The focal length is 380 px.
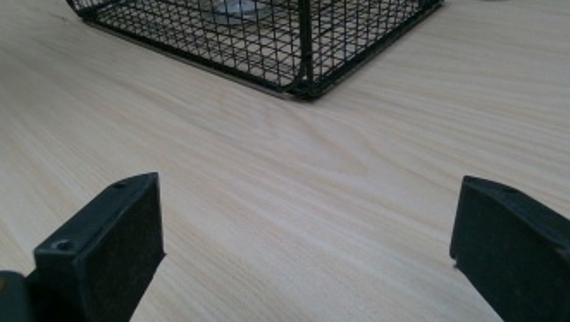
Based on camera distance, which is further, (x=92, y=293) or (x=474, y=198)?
(x=474, y=198)

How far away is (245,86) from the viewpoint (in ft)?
0.864

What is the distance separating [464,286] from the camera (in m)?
0.138

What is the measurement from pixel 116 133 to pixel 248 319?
0.156m

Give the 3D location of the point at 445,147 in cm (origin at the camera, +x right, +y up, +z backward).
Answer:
(8.3, 0.7, -19.8)

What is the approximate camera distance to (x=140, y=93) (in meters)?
0.270

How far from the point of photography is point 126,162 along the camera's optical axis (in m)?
0.210

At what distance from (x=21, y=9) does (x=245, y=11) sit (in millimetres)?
332

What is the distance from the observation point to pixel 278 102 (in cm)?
24.4

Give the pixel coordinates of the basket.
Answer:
(310, 37)

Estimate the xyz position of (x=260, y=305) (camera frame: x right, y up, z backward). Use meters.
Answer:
(-0.009, -0.054, -0.138)

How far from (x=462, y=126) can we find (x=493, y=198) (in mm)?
140

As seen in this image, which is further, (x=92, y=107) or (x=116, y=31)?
(x=116, y=31)

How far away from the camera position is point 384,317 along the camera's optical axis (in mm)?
131

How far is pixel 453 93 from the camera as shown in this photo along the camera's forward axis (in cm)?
23.5

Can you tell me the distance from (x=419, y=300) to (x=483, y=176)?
7.7 centimetres

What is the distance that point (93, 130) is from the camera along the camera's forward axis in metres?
0.239
